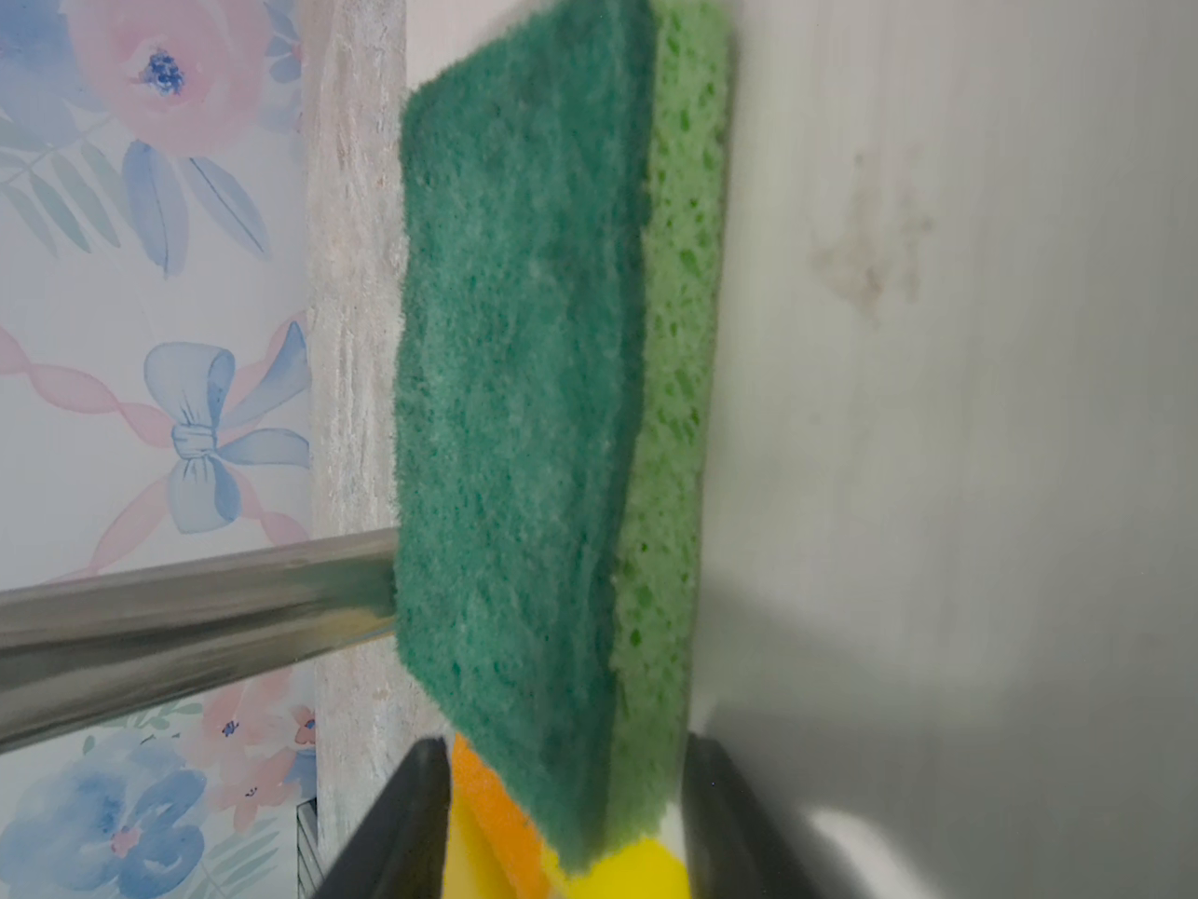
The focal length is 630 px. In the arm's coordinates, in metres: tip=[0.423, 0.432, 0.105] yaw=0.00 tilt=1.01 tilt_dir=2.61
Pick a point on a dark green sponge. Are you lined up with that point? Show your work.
Dark green sponge: at (540, 390)
Spot straight below the gripper: (557, 775)
Gap right in the picture ≈ 0.001 m
Gap up in the picture ≈ 0.055 m
Picture right, in the arm's axes = (cos(yaw), sin(yaw)) = (cos(0.00), sin(0.00)) = (1.000, 0.000)
Picture up, in the arm's axes = (-sin(yaw), cos(yaw)) = (0.000, 1.000)
Move = gap right * picture right + gap up * picture up = 0.001 * (1.000, 0.000) + 0.055 * (0.000, 1.000) = (0.001, 0.055) m
Goal = tip + move = (0.423, 0.432) + (0.001, 0.055) = (0.424, 0.487) m
Length of the move = sqrt(0.001^2 + 0.055^2) = 0.055 m
Lined up (within 0.02 m)? 0.055 >= 0.02, so no
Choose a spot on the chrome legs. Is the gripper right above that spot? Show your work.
Chrome legs: at (7, 633)
Spot straight below the gripper: (557, 775)
Gap right in the picture ≈ -0.071 m
Gap up in the picture ≈ 0.015 m
Picture right, in the arm's axes = (cos(yaw), sin(yaw)) = (cos(0.00), sin(0.00)) = (1.000, 0.000)
Picture up, in the arm's axes = (-sin(yaw), cos(yaw)) = (0.000, 1.000)
Move = gap right * picture right + gap up * picture up = -0.071 * (1.000, 0.000) + 0.015 * (0.000, 1.000) = (-0.071, 0.015) m
Goal = tip + move = (0.423, 0.432) + (-0.071, 0.015) = (0.352, 0.447) m
Length of the move = sqrt((-0.071)^2 + 0.015^2) = 0.073 m
Lined up (within 0.02 m)? 0.073 >= 0.02, so no
